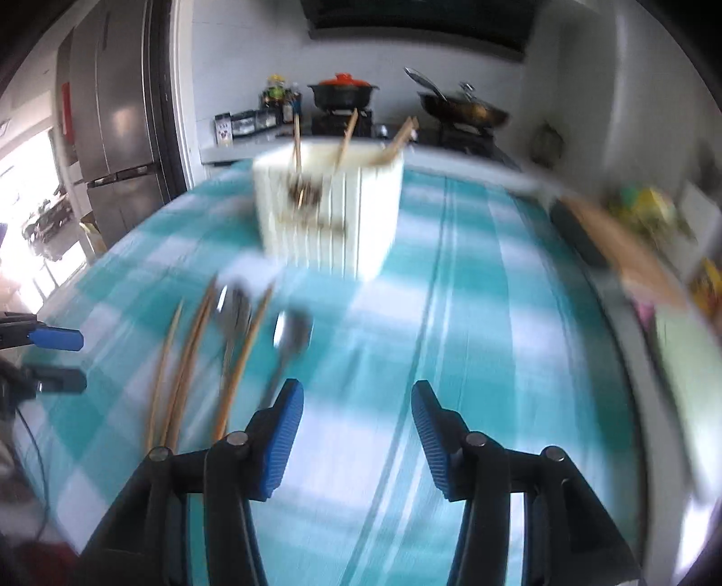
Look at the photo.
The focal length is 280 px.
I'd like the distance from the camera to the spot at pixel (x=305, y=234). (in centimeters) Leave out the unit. 31
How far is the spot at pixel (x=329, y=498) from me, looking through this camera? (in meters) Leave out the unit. 0.16
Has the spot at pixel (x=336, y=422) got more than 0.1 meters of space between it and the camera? yep
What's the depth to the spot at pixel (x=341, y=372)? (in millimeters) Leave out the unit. 237
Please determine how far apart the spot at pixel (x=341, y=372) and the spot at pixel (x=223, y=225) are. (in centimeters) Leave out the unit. 35
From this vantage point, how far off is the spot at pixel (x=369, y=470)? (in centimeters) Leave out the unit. 18
